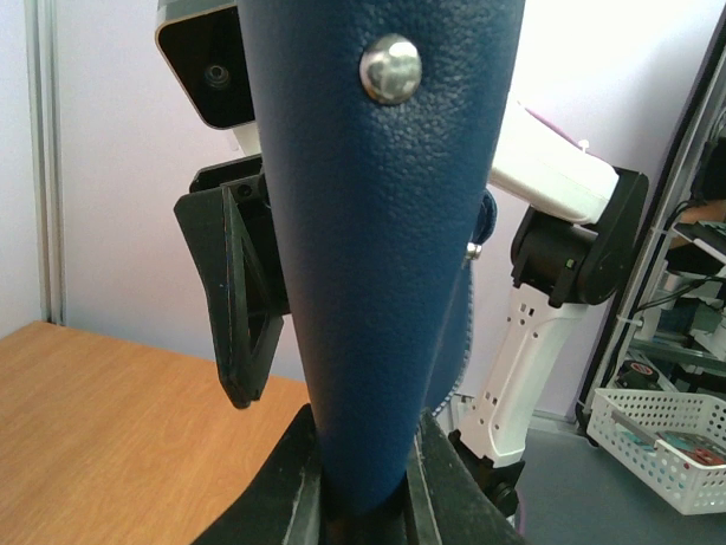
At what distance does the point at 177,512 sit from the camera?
0.539 m

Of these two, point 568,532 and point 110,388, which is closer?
point 568,532

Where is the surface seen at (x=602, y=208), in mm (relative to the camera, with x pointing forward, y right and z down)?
(396, 206, -55)

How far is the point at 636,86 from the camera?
2.181ft

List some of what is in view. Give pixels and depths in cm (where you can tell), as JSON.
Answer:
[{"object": "white basket", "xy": [673, 442]}, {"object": "holder", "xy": [376, 222], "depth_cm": 5.3}]

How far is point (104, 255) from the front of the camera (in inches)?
32.89

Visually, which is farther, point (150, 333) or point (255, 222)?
point (150, 333)

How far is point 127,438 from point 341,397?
0.679m

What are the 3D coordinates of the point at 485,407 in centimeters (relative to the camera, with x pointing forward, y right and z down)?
(49.8, 13.1, 14.5)

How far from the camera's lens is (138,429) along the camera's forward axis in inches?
25.47

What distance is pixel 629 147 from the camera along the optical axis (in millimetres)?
693

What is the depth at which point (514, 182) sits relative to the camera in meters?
0.343

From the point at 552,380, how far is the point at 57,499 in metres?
0.753

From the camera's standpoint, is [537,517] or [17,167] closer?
[537,517]

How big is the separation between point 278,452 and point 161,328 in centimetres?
88.0

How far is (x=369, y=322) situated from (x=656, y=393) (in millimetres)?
951

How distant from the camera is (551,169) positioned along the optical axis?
0.352 metres

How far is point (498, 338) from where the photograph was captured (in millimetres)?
822
